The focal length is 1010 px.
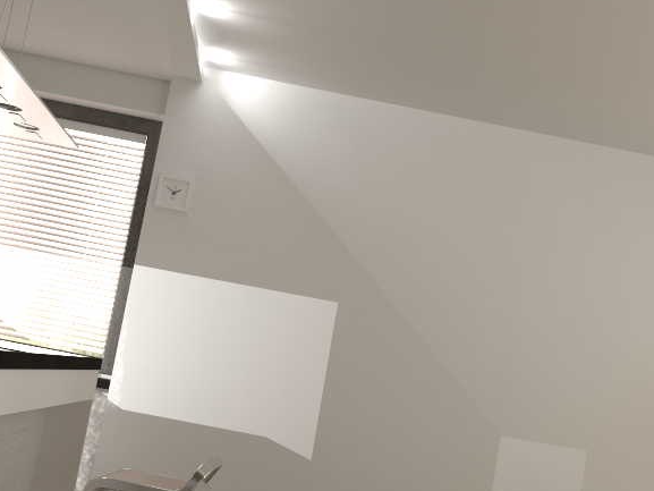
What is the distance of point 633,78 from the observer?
14.6 feet

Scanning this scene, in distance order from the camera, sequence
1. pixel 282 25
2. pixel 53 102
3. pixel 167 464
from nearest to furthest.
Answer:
pixel 282 25
pixel 167 464
pixel 53 102

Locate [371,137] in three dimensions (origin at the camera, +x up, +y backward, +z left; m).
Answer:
(0.57, -5.44, -0.23)

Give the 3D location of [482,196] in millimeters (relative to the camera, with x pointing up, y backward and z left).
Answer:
(257, -5443, -828)

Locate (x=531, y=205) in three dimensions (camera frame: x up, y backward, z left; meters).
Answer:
(0.21, -5.45, -1.09)

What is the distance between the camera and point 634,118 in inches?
196

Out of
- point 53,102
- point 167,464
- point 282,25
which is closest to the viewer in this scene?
point 282,25

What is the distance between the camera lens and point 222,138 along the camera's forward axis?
17.7 ft

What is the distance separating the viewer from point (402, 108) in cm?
547

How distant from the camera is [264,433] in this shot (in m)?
5.21

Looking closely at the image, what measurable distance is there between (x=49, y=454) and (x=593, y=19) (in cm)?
301

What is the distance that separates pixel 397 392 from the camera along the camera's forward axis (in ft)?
17.3

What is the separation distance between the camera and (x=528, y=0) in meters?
3.84

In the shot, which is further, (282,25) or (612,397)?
(612,397)

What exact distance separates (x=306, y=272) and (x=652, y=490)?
7.08 feet

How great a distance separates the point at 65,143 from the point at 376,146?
1868 millimetres

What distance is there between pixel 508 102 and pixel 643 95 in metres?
0.69

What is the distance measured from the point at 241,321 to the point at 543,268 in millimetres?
1632

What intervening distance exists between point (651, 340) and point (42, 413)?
10.4ft

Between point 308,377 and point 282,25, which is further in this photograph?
point 308,377

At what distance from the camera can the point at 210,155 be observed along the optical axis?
211 inches

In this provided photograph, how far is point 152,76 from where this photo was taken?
18.0ft

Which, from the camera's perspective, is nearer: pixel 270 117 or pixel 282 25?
pixel 282 25
